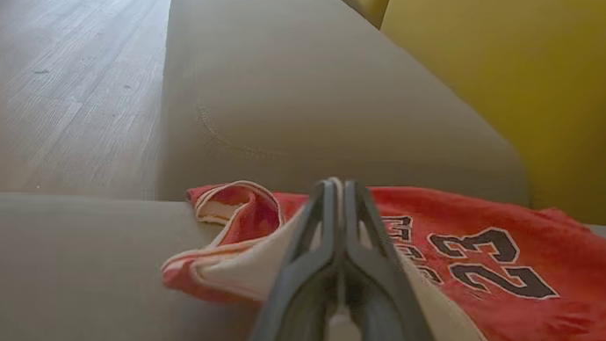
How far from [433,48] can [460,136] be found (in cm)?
55.8

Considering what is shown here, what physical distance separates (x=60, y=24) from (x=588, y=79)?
5.469ft

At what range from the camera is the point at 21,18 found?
1545mm

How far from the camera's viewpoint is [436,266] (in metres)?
0.312

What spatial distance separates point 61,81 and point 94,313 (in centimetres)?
117.7

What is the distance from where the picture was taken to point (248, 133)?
21.58 inches

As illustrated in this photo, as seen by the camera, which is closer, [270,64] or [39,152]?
[270,64]

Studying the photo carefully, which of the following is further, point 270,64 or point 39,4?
point 39,4

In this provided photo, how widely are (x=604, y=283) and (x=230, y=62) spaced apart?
0.577 m

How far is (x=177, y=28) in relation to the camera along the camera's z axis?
919 mm

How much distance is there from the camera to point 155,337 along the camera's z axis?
0.243 meters

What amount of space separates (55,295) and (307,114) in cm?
39.6

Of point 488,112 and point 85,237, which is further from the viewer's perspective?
point 488,112

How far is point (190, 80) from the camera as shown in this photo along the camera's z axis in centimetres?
65.9

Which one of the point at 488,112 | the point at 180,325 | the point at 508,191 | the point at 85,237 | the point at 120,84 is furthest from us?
the point at 120,84

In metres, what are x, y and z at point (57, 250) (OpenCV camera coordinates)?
(-0.157, 0.052, 0.287)

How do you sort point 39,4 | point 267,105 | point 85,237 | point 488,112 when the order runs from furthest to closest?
point 39,4, point 488,112, point 267,105, point 85,237

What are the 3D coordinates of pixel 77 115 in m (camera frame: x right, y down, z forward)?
(-0.562, -0.138, 1.110)

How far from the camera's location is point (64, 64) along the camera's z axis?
51.95 inches

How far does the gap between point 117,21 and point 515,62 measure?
153.0 cm

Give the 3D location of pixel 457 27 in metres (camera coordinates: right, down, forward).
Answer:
(0.391, -0.363, 1.051)

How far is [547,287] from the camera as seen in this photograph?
31.0 cm

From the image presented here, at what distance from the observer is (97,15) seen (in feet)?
5.762
